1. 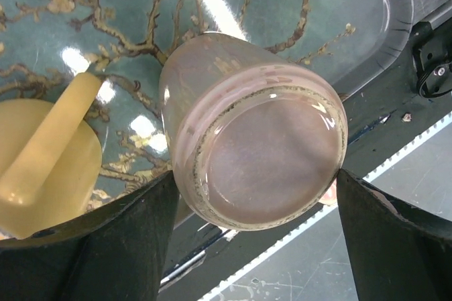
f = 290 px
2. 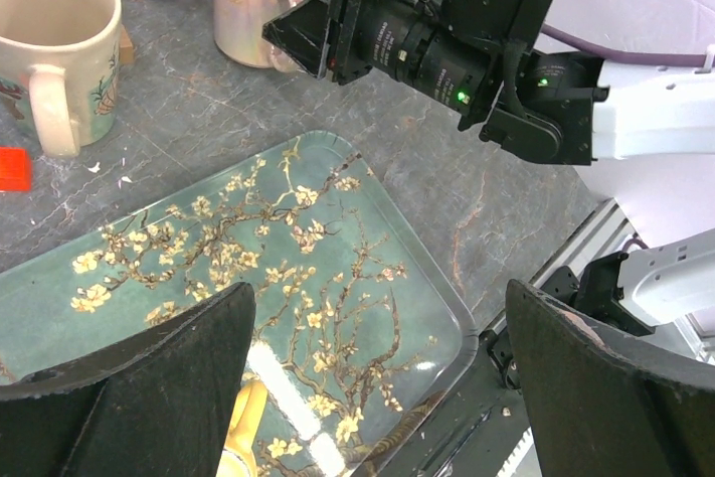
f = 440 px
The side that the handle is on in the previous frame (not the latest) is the left.
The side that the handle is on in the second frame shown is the left.
